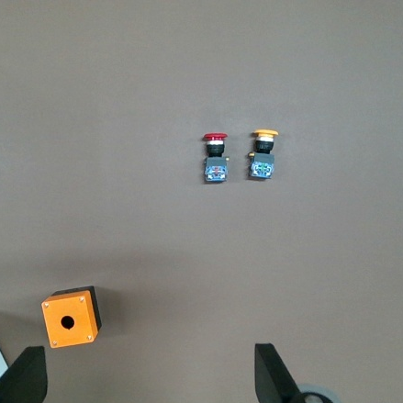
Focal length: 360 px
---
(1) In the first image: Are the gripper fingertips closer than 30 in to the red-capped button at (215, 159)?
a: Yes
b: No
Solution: a
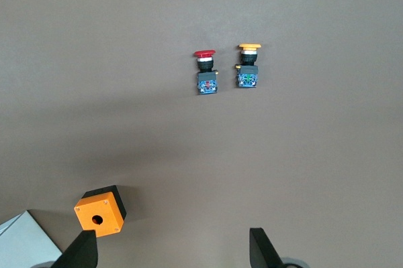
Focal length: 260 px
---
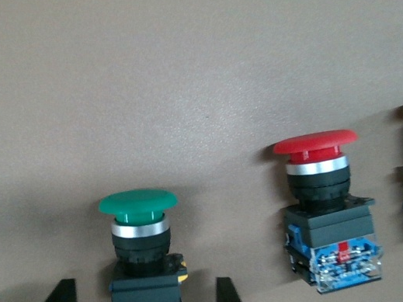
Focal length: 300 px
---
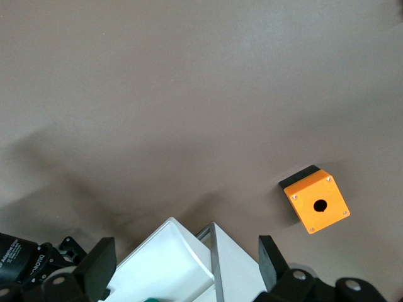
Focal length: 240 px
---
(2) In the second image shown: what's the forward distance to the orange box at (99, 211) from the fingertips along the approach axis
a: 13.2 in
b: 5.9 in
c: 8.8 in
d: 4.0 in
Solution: a
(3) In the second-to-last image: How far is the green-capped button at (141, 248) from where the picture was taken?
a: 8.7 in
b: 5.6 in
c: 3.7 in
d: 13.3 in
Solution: b
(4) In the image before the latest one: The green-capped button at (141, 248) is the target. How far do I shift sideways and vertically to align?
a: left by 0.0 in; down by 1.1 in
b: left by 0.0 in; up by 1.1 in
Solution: b
